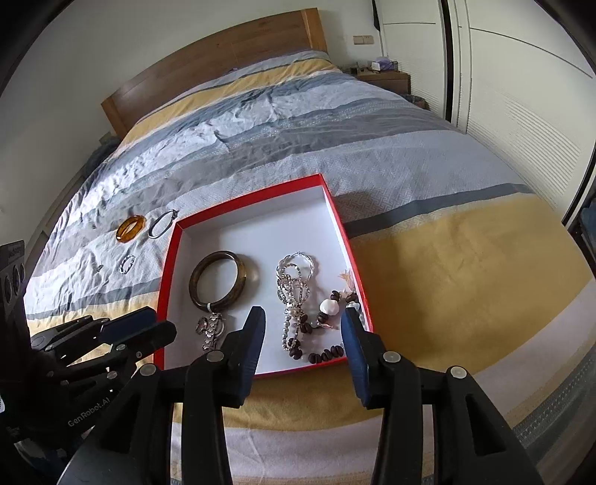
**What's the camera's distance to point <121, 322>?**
about 5.3 in

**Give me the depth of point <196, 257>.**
about 11.1 in

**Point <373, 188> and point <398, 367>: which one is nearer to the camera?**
point <398, 367>

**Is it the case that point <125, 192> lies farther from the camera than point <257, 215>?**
yes

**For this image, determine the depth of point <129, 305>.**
about 10.3 in

